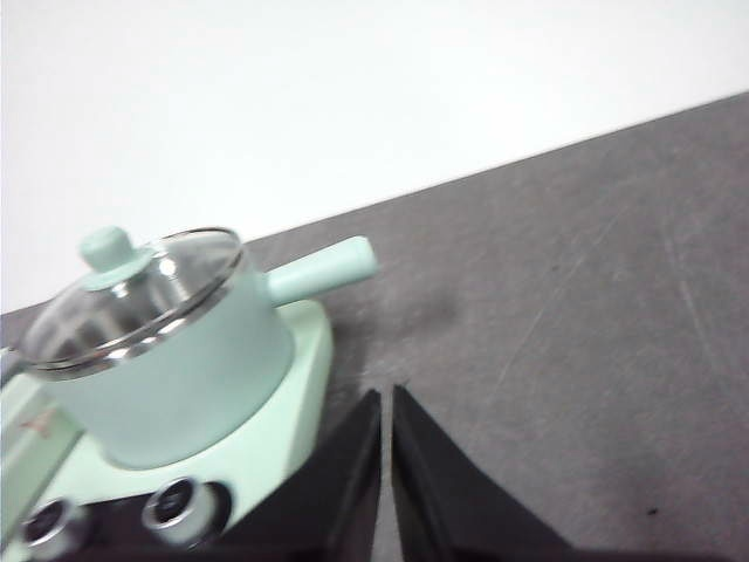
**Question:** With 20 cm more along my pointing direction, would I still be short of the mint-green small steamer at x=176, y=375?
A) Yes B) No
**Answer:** B)

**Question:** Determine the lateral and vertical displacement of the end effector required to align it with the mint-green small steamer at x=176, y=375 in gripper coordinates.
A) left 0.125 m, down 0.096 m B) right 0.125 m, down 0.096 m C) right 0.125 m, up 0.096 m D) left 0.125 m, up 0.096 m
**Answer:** A)

